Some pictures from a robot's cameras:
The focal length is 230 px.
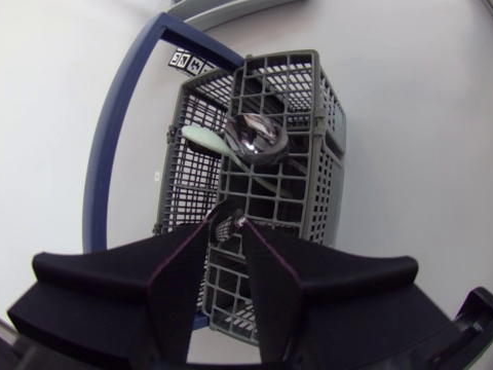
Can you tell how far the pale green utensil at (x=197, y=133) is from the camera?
13.9 centimeters
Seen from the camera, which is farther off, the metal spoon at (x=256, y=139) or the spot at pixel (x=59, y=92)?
the spot at pixel (x=59, y=92)
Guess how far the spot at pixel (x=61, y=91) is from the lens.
44.6 centimeters
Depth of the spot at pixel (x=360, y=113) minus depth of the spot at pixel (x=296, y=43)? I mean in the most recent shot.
-5.0 centimeters
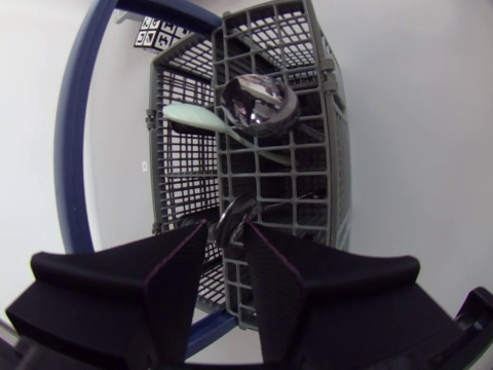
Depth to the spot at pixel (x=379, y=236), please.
20.6 centimeters
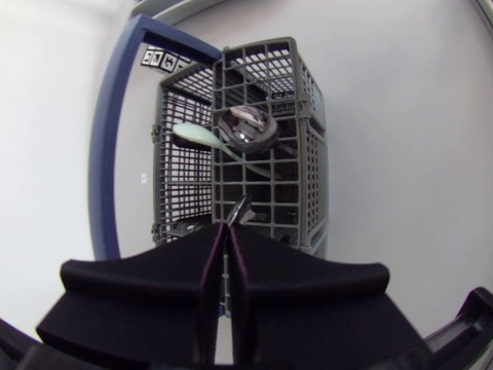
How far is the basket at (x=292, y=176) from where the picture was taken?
17.3 centimeters
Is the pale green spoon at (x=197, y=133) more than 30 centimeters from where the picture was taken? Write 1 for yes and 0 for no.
0
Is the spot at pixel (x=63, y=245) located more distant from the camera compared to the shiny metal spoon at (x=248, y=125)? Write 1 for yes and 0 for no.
1
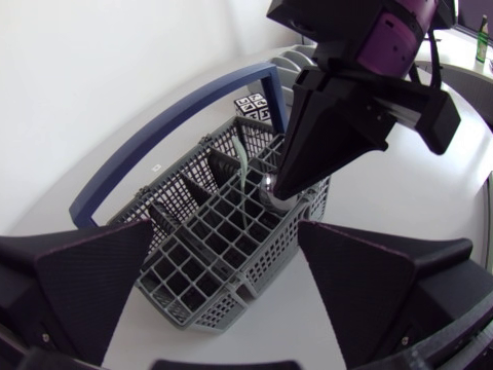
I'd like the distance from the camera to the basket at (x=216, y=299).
16.7 centimeters
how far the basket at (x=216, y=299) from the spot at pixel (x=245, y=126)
20.8 centimeters
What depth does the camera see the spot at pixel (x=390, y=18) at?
9.0 centimeters
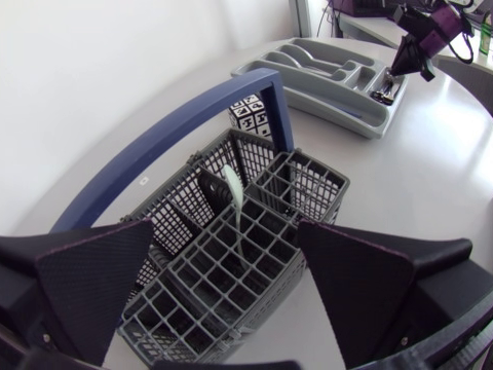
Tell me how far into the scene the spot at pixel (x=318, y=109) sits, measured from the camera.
40.4 centimeters
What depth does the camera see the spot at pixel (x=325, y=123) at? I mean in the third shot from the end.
24.5 centimeters
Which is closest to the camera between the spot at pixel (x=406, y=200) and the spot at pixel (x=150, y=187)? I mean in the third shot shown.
the spot at pixel (x=406, y=200)
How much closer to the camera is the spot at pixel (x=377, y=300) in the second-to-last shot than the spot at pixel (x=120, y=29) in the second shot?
36.0 centimeters
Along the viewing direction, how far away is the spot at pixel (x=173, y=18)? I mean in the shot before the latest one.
57.6 centimeters
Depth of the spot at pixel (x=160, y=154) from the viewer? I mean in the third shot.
22.1 centimeters
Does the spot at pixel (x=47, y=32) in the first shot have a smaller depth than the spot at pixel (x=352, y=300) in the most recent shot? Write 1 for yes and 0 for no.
0
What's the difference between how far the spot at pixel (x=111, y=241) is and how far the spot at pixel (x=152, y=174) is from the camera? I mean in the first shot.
8.0 centimeters
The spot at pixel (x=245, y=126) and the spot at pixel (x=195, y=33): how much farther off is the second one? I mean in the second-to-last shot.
37.8 centimeters
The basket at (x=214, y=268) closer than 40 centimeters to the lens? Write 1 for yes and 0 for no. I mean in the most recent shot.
1
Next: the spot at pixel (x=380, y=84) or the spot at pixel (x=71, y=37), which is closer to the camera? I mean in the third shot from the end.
the spot at pixel (x=380, y=84)
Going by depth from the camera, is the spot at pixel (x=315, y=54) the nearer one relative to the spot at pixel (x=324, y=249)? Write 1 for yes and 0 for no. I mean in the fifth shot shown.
0
